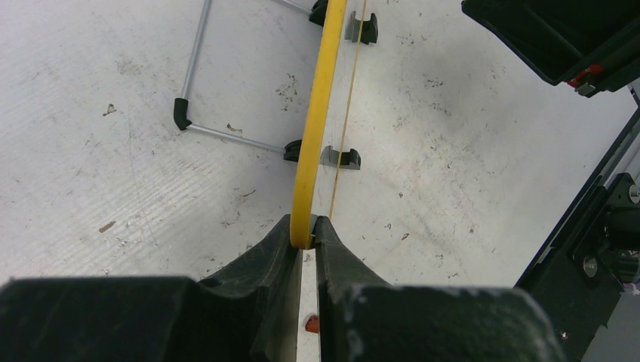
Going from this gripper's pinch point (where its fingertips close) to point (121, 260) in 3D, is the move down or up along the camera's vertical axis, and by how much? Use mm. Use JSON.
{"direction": "down", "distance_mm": 42}

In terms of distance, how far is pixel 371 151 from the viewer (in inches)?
13.61

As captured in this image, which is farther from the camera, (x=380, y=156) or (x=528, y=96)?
(x=528, y=96)

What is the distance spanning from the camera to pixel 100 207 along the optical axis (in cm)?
24.9

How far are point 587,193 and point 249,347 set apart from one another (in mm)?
588

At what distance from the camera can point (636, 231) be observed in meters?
0.430

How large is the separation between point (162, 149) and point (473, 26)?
405 millimetres

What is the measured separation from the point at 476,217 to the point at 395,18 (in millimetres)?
254

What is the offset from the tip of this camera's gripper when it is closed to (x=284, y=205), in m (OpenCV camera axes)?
(-0.026, 0.002, 0.155)

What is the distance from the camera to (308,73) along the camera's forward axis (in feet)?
1.068

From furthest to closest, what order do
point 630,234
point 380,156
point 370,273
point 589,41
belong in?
point 630,234 → point 380,156 → point 589,41 → point 370,273

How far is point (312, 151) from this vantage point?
0.095 meters

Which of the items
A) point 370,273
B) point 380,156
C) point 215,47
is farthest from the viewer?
point 380,156

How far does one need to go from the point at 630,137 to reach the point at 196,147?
67.2cm

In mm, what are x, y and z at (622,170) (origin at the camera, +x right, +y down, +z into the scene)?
(484, -23, 513)

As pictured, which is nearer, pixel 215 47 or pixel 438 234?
pixel 215 47

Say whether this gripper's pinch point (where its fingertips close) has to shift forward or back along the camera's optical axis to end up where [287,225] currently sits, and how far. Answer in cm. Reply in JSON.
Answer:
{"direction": "back", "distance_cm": 2.6}

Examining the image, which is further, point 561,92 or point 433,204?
point 561,92

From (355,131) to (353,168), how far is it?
0.044 meters

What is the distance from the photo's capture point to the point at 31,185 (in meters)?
0.234

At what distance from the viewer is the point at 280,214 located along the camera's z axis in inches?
11.91

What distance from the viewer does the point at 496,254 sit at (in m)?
0.400

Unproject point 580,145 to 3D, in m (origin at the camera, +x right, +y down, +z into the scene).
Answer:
(0.394, -0.059, 0.484)

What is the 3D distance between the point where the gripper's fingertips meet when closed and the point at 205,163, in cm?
16.5

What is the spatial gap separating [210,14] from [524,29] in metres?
0.252

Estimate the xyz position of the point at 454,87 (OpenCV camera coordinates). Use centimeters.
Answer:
(16.7, -12.0, 39.9)

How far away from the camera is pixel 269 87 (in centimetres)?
30.9
